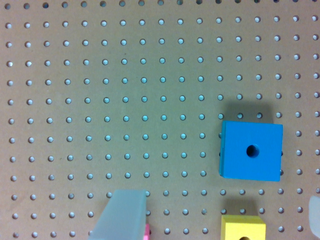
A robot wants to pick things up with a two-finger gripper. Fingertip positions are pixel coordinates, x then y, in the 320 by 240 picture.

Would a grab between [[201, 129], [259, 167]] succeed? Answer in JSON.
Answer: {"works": false, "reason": "finger_hits_object"}

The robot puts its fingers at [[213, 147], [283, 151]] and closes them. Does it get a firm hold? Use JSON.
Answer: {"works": true}

